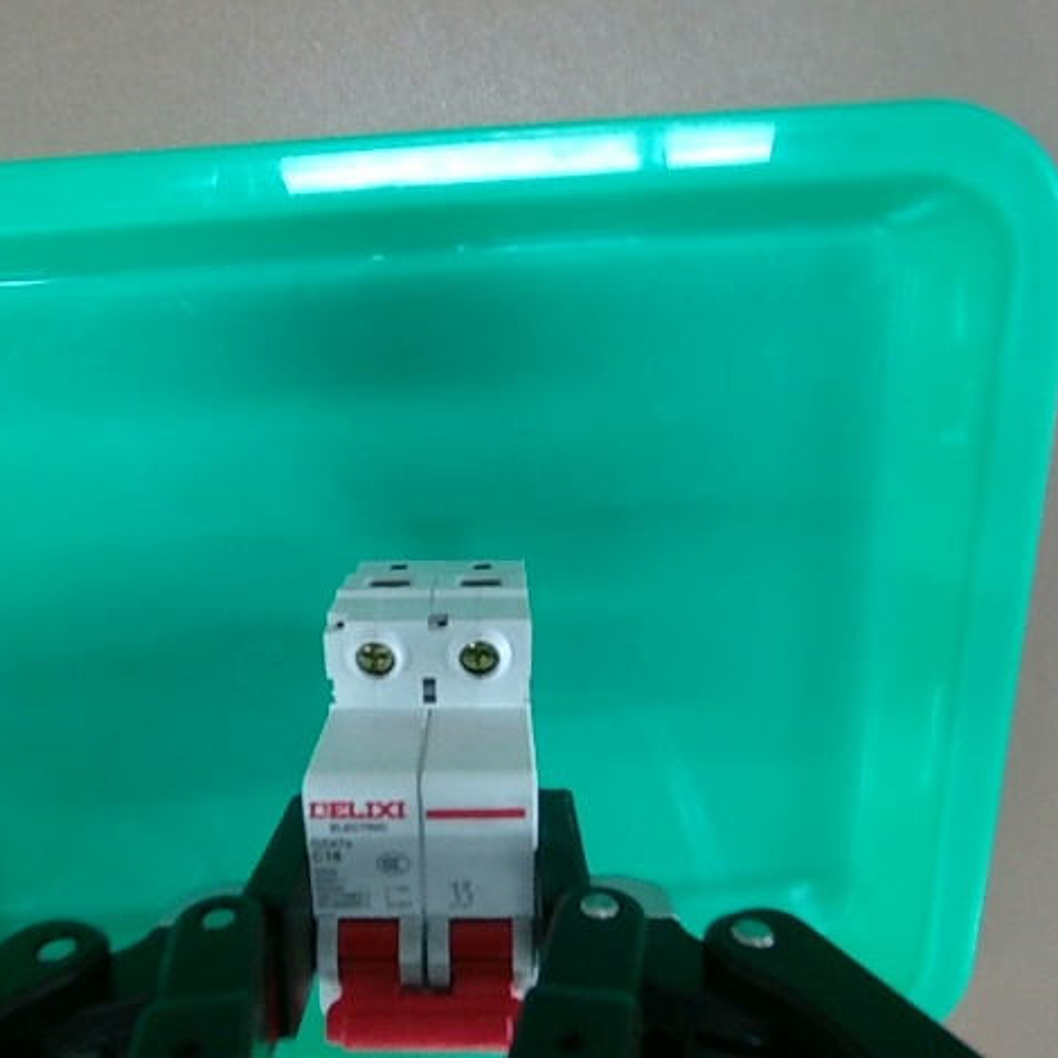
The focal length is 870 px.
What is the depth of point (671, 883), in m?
0.27
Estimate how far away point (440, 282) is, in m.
0.21
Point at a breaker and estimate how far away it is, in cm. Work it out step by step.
Pixel: (419, 788)
Edges: (305, 804), (536, 804)
Size in the image = 536 - 305 = 231 px
Physical size ≈ 3.6 cm
Depth = focal length × physical size / size in the image = 870 × 3.6 / 231 = 13.6 cm
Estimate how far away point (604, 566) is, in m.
0.24
